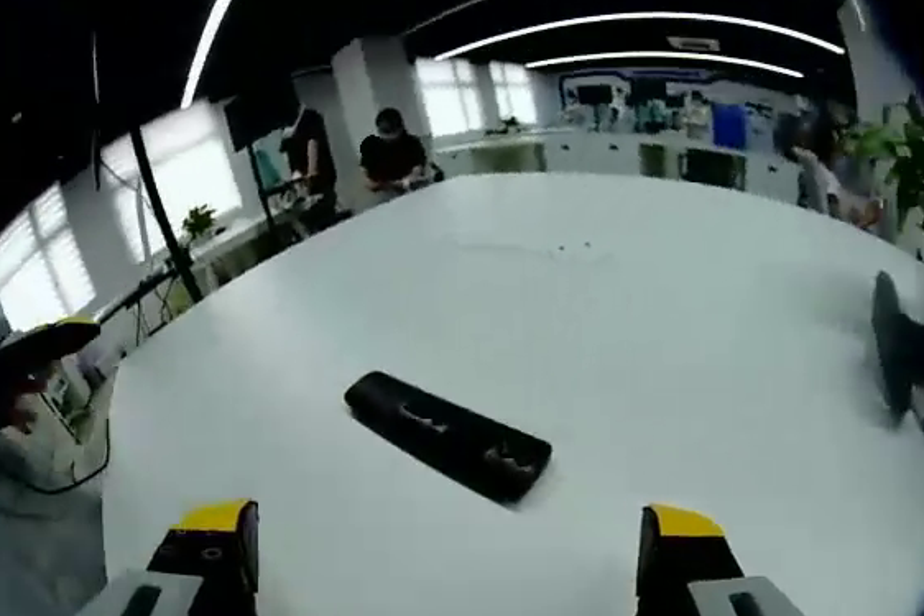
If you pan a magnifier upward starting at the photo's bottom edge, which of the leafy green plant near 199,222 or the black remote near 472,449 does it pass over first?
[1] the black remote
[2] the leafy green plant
[1]
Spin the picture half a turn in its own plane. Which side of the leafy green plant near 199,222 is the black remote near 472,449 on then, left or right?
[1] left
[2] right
[1]
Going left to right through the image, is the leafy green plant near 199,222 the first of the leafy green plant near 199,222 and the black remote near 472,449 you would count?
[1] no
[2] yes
[2]
